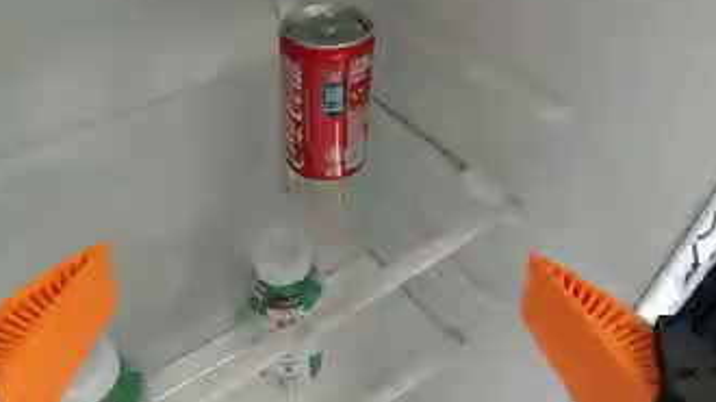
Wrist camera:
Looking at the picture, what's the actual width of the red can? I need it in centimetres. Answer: 5.2 cm or so.
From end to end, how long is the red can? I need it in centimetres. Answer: That's around 11.0 cm.
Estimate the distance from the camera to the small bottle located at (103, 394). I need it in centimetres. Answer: 27.8 cm or so.
